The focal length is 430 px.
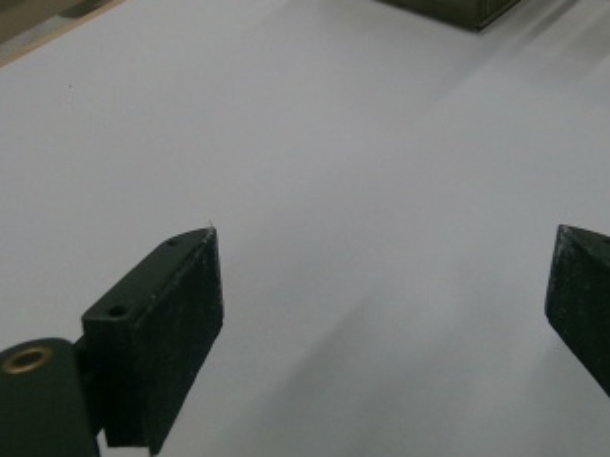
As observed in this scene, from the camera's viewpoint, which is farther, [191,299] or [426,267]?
[426,267]

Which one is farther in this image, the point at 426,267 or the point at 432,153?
the point at 432,153

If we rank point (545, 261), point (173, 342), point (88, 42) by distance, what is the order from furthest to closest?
point (88, 42) > point (545, 261) > point (173, 342)

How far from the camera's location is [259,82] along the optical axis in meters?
0.233

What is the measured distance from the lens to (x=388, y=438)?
0.381ft

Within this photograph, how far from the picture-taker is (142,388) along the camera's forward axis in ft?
0.228

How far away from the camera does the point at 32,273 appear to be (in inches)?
7.49

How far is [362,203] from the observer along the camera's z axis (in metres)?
0.167

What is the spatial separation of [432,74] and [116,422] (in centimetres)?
19.1

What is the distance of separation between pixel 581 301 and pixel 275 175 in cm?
13.1

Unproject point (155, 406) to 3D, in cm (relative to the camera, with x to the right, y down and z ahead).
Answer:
(-2.4, 2.9, 7.3)

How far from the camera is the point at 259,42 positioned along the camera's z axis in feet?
0.849

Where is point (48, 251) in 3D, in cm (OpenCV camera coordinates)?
(-11.1, 1.0, 19.6)

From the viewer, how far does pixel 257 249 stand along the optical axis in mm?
167

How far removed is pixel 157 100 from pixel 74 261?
105 millimetres

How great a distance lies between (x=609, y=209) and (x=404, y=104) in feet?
0.312

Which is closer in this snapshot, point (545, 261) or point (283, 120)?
point (545, 261)

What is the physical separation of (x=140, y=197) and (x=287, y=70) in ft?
0.334

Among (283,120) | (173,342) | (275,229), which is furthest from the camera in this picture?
(283,120)

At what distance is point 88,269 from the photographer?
18.3 centimetres

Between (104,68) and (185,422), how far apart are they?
24.1 cm

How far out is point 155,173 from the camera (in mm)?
209

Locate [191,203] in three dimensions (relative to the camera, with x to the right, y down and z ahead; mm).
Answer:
(-48, -11, 191)
